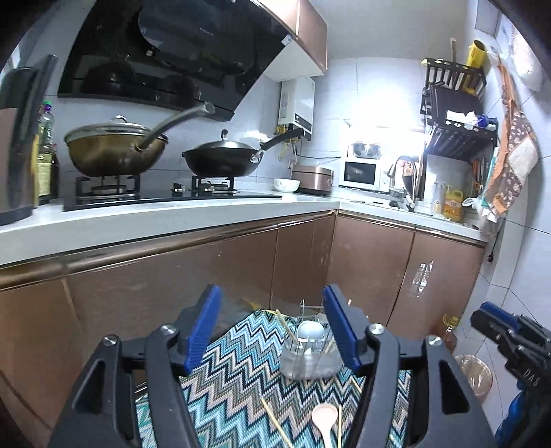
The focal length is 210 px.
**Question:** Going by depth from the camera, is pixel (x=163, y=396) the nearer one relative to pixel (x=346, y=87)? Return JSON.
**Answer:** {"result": true}

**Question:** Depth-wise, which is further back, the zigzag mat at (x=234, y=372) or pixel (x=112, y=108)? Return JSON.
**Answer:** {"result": "pixel (x=112, y=108)"}

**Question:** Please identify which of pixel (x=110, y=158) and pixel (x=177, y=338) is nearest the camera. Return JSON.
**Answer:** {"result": "pixel (x=177, y=338)"}

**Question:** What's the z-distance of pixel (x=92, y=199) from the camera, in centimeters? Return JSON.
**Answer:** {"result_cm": 36.1}

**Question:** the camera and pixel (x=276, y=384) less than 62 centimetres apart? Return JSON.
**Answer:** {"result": true}

